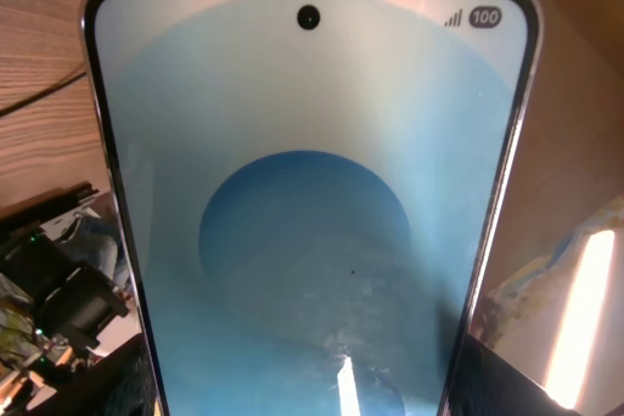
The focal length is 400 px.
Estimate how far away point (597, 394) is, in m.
2.05
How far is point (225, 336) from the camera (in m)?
0.08
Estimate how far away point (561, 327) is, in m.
2.24
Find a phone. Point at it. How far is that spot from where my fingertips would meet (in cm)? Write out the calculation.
Where the fingertips would meet: pixel (300, 352), depth ≈ 9.5 cm
Phone: pixel (310, 113), depth ≈ 6.6 cm
Ahead = object depth - fingertip depth = 6.6 - 9.5 = -2.9 cm
Right of the fingertips ≈ 0.2 cm
Down from the fingertips ≈ -5.0 cm
Distance = sqrt(ahead^2 + right^2 + down^2) = sqrt((-2.9)^2 + 0.2^2 + (-5.0)^2) = 5.8 cm
